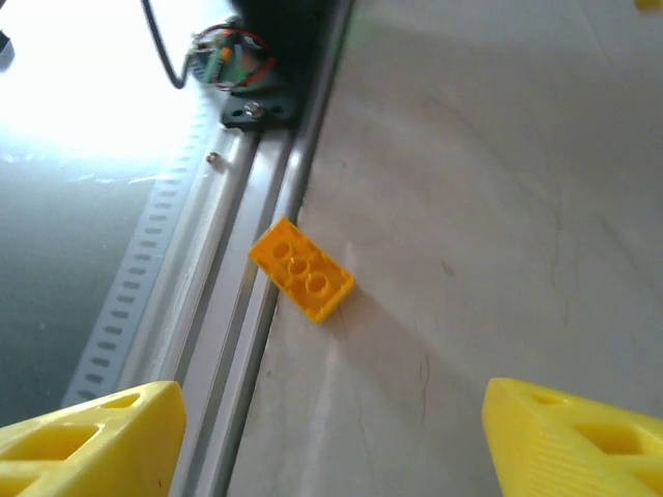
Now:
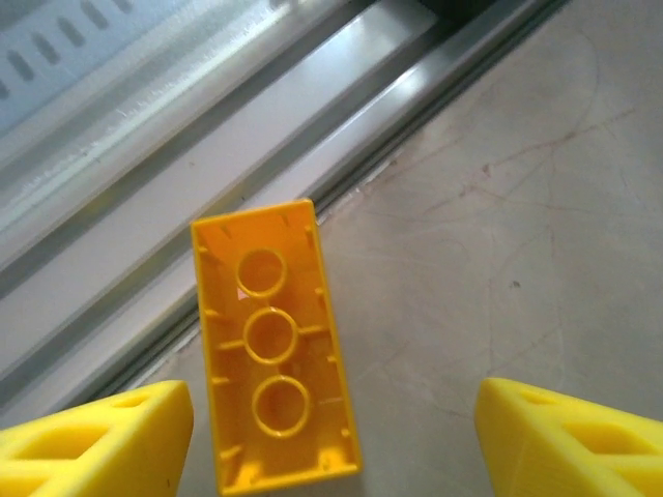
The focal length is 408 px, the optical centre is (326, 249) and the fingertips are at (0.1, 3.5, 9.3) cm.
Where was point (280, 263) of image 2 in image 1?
[286, 243]
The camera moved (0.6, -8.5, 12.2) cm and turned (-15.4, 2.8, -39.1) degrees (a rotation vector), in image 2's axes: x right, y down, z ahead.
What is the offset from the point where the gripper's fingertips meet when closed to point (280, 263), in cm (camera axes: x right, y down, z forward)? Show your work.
Same point in image 1: (286, 243)
Lens distortion: small
Without the rotation = (286, 243) rotated by (15.4, -2.8, 39.1) degrees = (316, 106)
Shift in y = 106 - 263 = -157 px
Pixels from centre = 106 - 249 = -143 px
Depth = (focal length * move down - pixels from centre * move ahead) / shift = (408 * (-8.5) - (-143) * 12.2) / (-157) = (-3468 - (-1744.6)) / (-157) = -1723.4 / (-157) = 11.0 cm
Right of the camera = (x - centre x) * depth / focal length = (280 - 326) * 11.0 / 408 = -1.2 cm
Down from the camera = (y - centre y) * depth / focal length = (263 - 249) * 11.0 / 408 = 0.4 cm
From the fingertips = (right, down, depth) - fingertips = (-1.2, 0.4, 11.0) - (0.1, 3.5, 9.3) = (-1.3, -3.1, 1.7) cm
Between the fingers? no
